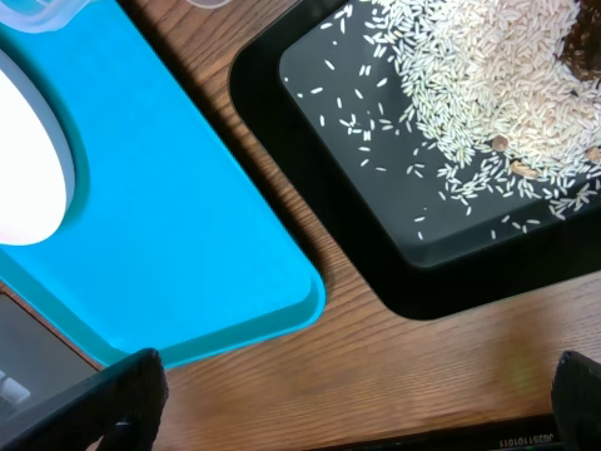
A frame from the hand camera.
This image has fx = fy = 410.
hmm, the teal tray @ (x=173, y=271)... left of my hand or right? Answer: Left
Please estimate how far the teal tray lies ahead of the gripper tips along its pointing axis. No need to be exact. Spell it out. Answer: Two hundred twenty millimetres
